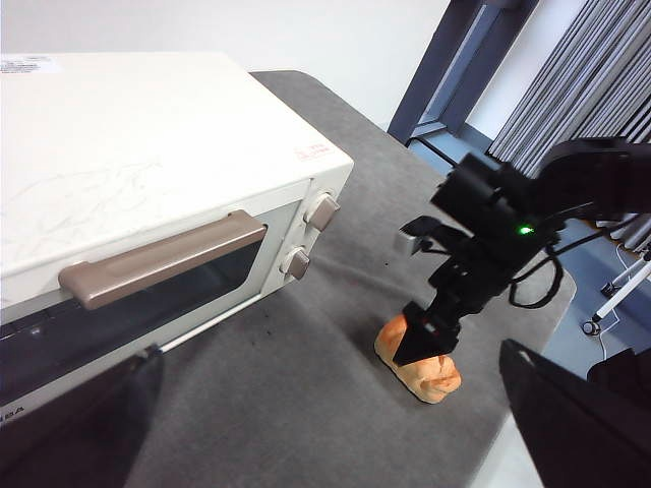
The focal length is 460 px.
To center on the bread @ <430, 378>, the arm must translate right.
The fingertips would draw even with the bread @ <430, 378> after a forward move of 31.9 cm.
